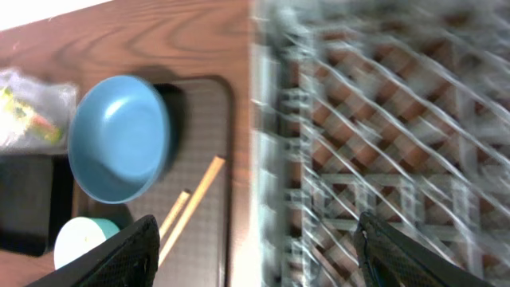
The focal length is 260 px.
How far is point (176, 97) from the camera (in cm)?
42.8
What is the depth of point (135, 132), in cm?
44.6
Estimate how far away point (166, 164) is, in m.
0.411
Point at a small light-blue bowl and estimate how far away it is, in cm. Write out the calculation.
Location: (121, 126)
Opposite edges: (109, 202), (130, 76)
Size in the image = √((130 - 109)² + (202 - 76)²) = 128 px
Physical size ≈ 20.3 cm
Distance = focal length × physical size / size in the image = 260 × 20.3 / 128 = 41.2 cm
